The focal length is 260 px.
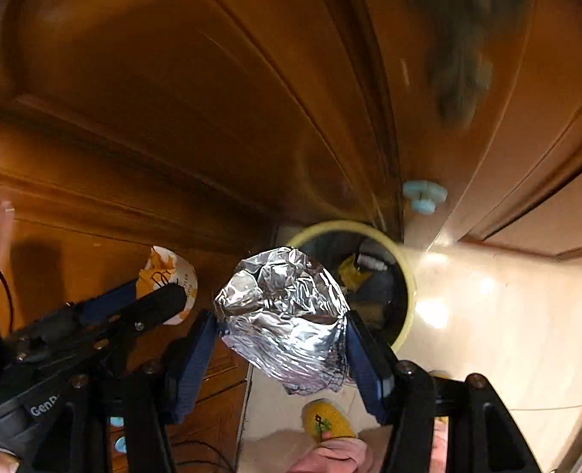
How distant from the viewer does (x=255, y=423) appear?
0.565 m

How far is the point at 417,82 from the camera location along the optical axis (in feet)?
0.244

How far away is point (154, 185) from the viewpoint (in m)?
0.298

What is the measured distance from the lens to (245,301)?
12.2 centimetres

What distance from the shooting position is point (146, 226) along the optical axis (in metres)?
0.304

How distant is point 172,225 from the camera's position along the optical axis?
345 mm

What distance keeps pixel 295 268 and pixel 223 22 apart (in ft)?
0.379

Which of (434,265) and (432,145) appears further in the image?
(434,265)

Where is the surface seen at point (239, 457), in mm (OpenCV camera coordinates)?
(-144, 653, 561)

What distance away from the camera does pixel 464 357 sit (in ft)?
1.379

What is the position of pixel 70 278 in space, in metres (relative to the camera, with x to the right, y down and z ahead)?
(-0.244, 0.045, 0.212)

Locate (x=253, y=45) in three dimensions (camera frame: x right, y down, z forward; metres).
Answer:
(-0.013, -0.073, 0.080)

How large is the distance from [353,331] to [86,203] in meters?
0.285

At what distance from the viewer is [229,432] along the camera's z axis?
1.708ft

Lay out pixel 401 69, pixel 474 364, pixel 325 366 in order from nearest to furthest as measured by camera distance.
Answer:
pixel 401 69, pixel 325 366, pixel 474 364

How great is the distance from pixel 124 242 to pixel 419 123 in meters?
0.321

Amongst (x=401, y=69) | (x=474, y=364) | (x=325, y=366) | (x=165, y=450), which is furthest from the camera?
(x=474, y=364)

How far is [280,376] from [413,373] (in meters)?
0.067

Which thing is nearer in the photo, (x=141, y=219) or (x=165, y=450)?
(x=165, y=450)

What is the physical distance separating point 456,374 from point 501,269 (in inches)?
9.47

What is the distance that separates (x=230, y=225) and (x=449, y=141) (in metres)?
0.403

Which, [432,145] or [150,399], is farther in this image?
[432,145]

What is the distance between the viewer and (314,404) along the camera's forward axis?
1.700ft
